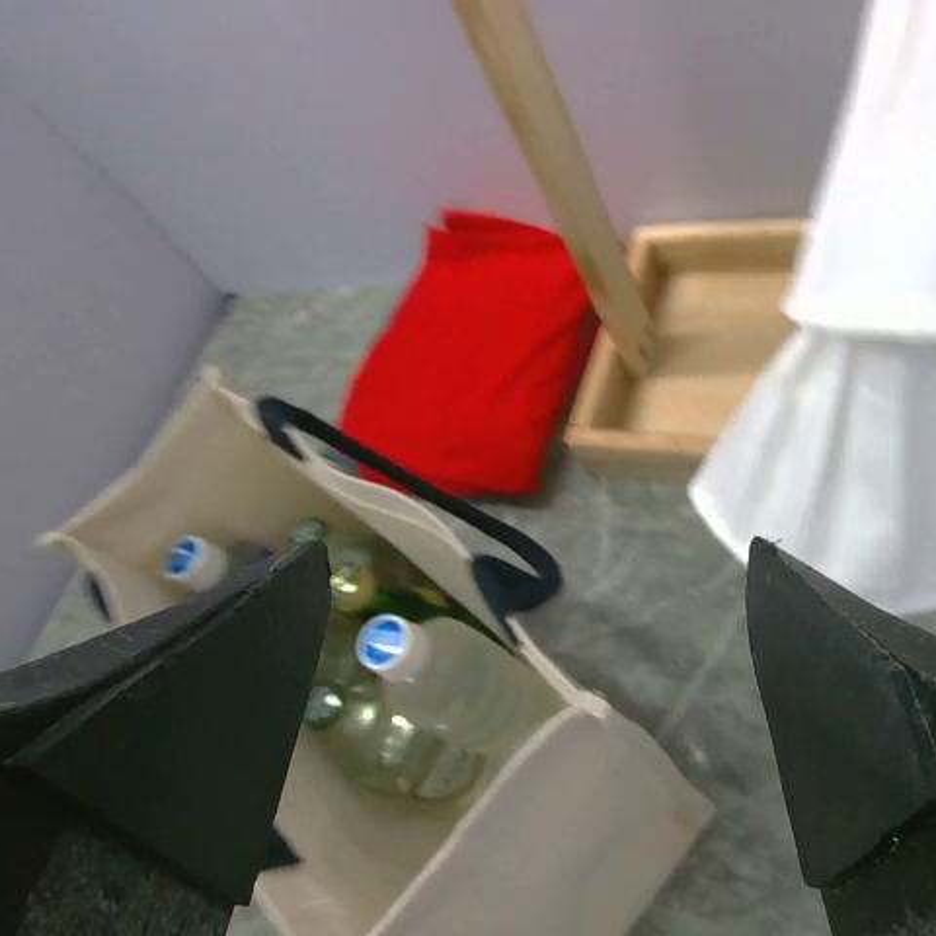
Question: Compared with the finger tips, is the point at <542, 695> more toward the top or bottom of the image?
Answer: Bottom

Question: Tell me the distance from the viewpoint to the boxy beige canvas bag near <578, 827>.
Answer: 34.7 centimeters

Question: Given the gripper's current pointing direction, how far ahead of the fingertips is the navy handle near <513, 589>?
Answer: 9.0 centimeters

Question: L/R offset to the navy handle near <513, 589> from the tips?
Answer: 1.6 centimeters to the left

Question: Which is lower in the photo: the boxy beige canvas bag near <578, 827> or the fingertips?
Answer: The boxy beige canvas bag near <578, 827>

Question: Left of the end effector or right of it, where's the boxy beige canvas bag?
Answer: Right

